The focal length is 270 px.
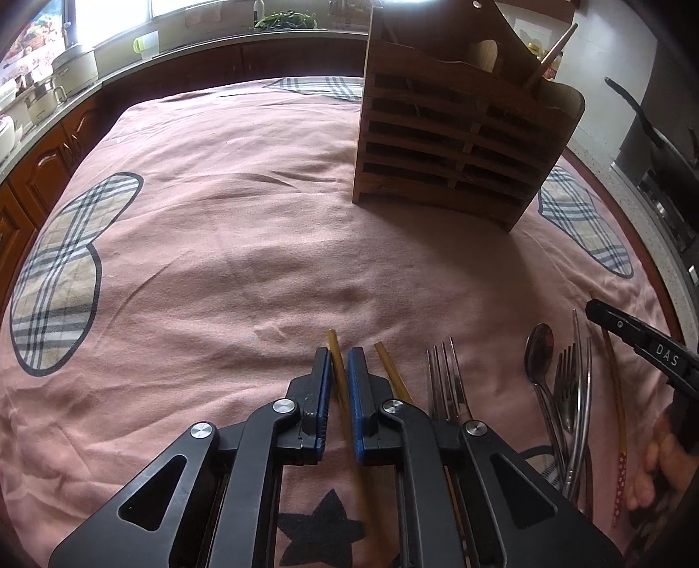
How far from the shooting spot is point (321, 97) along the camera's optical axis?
1.005 ft

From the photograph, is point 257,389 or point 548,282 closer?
point 257,389

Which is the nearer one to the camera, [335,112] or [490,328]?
[490,328]

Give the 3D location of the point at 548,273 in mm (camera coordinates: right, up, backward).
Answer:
(174, 11, -171)

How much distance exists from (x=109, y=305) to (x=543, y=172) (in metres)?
0.307

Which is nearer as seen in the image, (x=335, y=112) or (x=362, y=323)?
(x=362, y=323)

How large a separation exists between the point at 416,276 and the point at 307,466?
4.65 inches

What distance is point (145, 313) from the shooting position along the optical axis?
12.5 centimetres

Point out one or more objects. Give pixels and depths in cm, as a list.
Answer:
- yellow chopstick (333, 349): 12.6 cm
- wooden utensil rack (454, 144): 14.2 cm
- pink-clothed table (218, 218): 16.8 cm
- spoon (539, 349): 12.2 cm

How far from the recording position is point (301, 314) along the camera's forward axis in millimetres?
136

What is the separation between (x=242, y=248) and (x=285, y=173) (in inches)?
3.24

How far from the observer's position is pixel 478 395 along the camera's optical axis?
119mm

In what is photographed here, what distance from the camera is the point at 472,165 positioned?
0.501 feet

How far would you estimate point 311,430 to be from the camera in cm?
7.0

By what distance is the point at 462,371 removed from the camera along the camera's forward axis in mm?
126

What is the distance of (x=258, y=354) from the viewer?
12.2cm

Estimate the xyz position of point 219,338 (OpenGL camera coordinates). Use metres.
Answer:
(-0.058, -0.026, -0.124)
